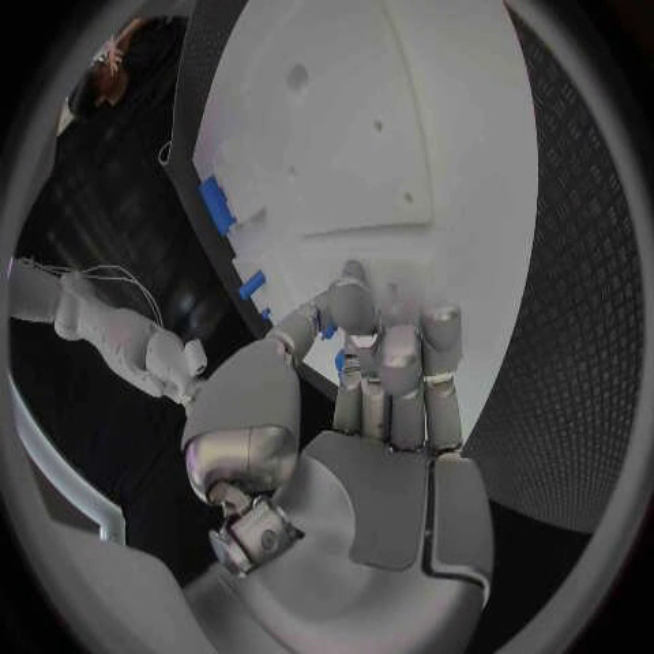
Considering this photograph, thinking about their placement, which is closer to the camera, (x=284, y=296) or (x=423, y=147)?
(x=423, y=147)

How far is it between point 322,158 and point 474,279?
0.105 metres

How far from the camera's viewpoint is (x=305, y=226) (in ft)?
0.458

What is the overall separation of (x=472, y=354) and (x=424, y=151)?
0.106 metres

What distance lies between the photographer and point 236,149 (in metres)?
0.131

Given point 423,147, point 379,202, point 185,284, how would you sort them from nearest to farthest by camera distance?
1. point 423,147
2. point 379,202
3. point 185,284

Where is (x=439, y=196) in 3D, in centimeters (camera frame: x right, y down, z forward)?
(5.4, -5.2, 7.4)

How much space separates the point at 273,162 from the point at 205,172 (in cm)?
19.2

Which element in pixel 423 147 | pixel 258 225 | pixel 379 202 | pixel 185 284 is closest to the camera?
pixel 423 147

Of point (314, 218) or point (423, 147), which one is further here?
point (314, 218)

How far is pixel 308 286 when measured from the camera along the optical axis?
0.190 m

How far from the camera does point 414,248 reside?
99 mm

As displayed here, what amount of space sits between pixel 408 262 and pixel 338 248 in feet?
0.189

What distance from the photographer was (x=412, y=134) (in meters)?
0.060

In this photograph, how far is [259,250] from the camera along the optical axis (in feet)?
0.758

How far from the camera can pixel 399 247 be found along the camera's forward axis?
10.5 centimetres

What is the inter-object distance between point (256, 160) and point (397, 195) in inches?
5.15

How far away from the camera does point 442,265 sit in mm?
93

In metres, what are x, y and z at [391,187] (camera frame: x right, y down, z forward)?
(0.031, -0.057, 0.081)

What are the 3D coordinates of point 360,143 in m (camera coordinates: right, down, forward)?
(0.015, -0.075, 0.077)

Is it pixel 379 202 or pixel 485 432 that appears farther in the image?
pixel 485 432

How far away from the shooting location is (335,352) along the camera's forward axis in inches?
9.71

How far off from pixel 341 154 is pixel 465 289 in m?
0.093
